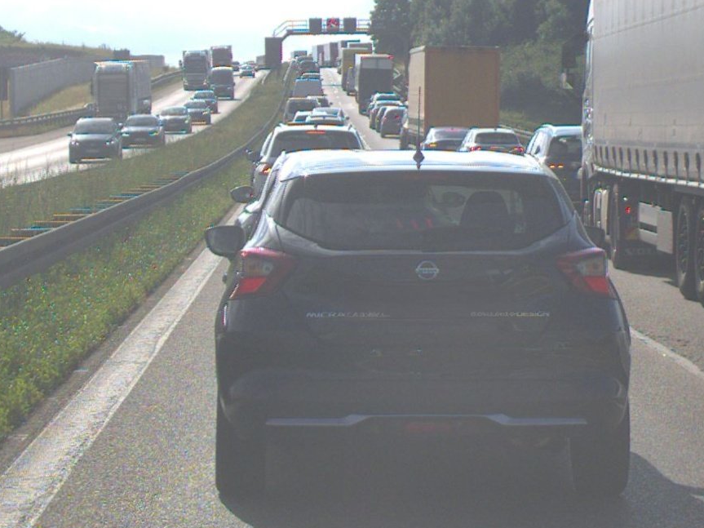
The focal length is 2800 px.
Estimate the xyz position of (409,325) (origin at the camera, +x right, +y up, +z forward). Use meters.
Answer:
(0.23, -0.24, 11.14)

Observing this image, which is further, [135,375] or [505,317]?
[135,375]

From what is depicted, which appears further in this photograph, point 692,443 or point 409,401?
point 692,443

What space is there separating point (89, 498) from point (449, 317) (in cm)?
174

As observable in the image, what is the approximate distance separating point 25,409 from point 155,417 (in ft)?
2.43

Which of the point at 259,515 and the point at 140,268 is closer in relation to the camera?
the point at 259,515

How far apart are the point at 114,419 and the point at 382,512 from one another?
388 cm

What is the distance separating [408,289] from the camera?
11.2 metres

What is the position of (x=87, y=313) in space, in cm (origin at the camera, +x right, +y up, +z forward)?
(-186, -35, 1972)

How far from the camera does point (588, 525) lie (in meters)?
11.1

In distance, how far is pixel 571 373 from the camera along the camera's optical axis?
1118 centimetres

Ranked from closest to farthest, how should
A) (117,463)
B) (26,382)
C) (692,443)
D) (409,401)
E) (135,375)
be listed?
(409,401), (117,463), (692,443), (26,382), (135,375)

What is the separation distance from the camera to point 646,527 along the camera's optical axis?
11.1 metres

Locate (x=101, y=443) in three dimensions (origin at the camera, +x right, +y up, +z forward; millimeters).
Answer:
(-1236, -877, 13808)

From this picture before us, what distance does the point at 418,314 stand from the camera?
36.9ft

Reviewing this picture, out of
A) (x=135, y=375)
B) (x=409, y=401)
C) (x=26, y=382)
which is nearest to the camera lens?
(x=409, y=401)

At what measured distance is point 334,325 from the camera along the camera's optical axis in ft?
36.7

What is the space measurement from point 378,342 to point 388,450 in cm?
73

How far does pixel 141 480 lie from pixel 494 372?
211cm

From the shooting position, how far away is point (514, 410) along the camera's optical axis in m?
11.1

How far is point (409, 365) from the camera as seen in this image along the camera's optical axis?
1114 cm

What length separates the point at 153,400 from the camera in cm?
1615

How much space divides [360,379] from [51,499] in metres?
1.50
